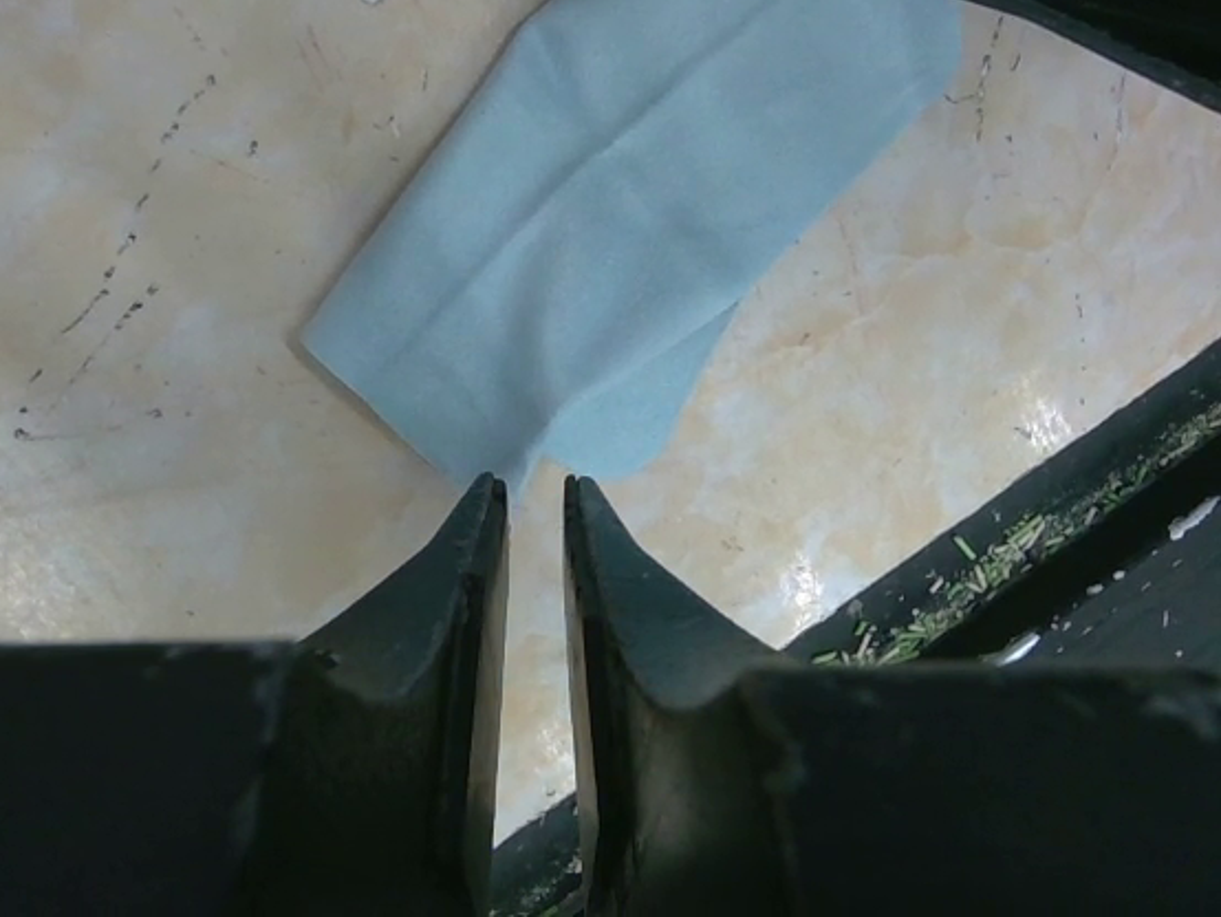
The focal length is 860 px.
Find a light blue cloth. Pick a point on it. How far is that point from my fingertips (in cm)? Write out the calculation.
Where the fingertips would meet: pixel (536, 500), depth ~ 14.9 cm
Light blue cloth: pixel (675, 117), depth ~ 16.1 cm
Ahead = object depth - fingertip depth = 16.1 - 14.9 = 1.2 cm
Right of the fingertips ~ 2.6 cm
Down from the fingertips ~ -7.0 cm
Distance = sqrt(ahead**2 + right**2 + down**2) = sqrt(1.2**2 + 2.6**2 + (-7.0)**2) = 7.6 cm
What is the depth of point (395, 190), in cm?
15.3
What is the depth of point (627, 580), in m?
0.098
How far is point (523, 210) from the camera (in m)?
0.157
